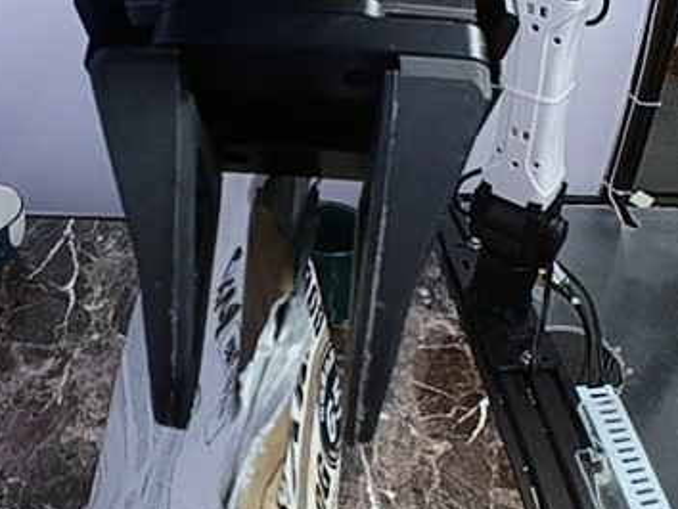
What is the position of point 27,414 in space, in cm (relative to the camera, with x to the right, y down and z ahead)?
(-24.4, 13.3, 47.5)

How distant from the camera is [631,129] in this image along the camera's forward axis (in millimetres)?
802

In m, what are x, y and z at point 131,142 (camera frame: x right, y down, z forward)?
(-0.041, -0.022, 0.124)

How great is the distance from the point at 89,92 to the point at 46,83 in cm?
5.2

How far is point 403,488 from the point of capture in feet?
1.55

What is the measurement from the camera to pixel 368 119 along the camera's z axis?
166mm

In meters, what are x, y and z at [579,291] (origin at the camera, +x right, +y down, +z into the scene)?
(0.260, 0.043, 0.680)

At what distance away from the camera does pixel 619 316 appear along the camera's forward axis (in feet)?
2.18

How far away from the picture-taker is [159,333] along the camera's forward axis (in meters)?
0.13

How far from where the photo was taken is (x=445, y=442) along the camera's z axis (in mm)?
514

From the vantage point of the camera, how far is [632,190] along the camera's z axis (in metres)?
0.87

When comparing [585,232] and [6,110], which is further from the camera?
[585,232]

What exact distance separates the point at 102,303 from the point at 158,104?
20.31 inches

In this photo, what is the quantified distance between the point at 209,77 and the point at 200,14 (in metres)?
0.01

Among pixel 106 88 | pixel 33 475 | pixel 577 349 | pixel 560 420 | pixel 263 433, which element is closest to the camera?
pixel 263 433

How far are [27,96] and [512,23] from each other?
0.69 m

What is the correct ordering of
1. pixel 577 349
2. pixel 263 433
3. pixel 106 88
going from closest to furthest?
pixel 263 433 < pixel 106 88 < pixel 577 349

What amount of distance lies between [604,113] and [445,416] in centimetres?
47.9

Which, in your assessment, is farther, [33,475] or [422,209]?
[33,475]

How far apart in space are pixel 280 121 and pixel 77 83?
2.024 ft

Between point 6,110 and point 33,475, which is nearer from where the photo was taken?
point 33,475

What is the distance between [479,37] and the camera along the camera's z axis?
0.13 meters

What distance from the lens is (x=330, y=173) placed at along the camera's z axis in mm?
177
